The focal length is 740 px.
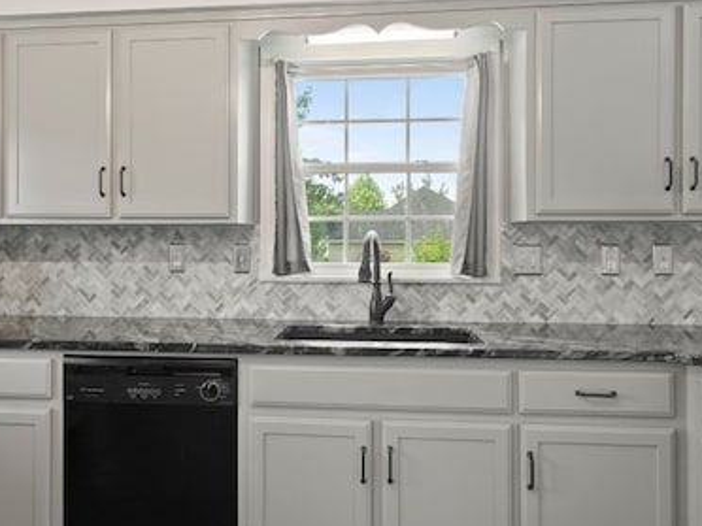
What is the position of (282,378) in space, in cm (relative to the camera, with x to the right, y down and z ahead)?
(-23, 39, 250)

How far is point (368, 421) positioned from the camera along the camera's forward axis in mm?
2486

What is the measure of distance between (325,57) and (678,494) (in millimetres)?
2129

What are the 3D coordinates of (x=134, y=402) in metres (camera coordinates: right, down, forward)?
(-0.74, 0.48, 2.51)

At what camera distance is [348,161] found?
3347 mm

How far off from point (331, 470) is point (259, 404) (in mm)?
323

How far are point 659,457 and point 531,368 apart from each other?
1.55 feet

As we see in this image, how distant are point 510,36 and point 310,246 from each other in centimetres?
120

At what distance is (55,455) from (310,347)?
3.20 ft

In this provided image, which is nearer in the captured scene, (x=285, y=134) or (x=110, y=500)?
(x=110, y=500)

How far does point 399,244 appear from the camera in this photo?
3333 millimetres

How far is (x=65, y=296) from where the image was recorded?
3.24 meters

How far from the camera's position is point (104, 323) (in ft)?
9.85

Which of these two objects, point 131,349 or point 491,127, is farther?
point 491,127

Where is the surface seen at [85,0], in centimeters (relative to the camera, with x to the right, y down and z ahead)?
(-105, -104, 287)

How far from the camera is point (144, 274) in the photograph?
322 centimetres

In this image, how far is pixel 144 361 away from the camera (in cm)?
251

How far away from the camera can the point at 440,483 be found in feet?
8.13

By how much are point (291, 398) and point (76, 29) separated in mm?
1683

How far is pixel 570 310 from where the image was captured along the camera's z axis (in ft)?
10.2

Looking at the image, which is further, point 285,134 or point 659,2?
point 285,134
